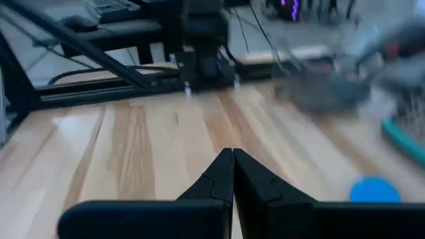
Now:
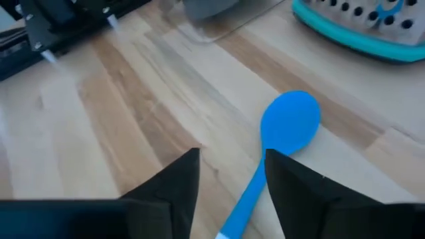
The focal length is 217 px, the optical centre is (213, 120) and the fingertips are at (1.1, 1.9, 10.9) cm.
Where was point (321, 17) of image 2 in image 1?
[406, 138]
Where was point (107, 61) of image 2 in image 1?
[228, 110]
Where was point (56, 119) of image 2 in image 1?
[187, 132]
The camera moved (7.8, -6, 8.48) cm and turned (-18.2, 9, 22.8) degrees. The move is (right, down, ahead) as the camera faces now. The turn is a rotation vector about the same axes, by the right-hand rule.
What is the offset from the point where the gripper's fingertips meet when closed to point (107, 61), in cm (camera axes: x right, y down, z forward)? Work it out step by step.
In image 1: (228, 110)
Lens distortion: small
With the camera's turn undone = (228, 110) rotated by (18.2, -9, -22.8) degrees = (175, 41)
Disparity in x = 175 − 107 = 68 px
Pixels from centre = 175 − 213 = -38 px
Depth = (focal length × move right − pixels from centre × move ahead) / disparity = (217 × 7.8 − (-38) × 8.48) / 68 = (1692.6 − (-322.24)) / 68 = 2014.84 / 68 = 29.6 cm
Right of the camera ≈ -14.6 cm
Down from the camera ≈ -8.2 cm
Offset = (right, down, depth) − fingertips = (-14.6, -8.2, 29.6) − (1.1, 1.9, 10.9) = (-15.7, -10.1, 18.7) cm
Between the fingers? no
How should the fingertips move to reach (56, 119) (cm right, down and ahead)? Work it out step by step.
In image 1: (187, 132)
Lens distortion: small
With the camera's turn undone = (187, 132) rotated by (18.2, -9, -22.8) degrees = (144, 80)
Disparity in x = 144 − 56 = 88 px
Pixels from centre = 144 − 213 = -69 px
Depth = (focal length × move right − pixels from centre × move ahead) / disparity = (217 × 7.8 − (-69) × 8.48) / 88 = (1692.6 − (-585.12)) / 88 = 2277.72 / 88 = 25.9 cm
Right of the camera ≈ -19.0 cm
Down from the camera ≈ -0.2 cm
Offset = (right, down, depth) − fingertips = (-19.0, -0.2, 25.9) − (1.1, 1.9, 10.9) = (-20.1, -2.1, 15.0) cm
Between the fingers? no
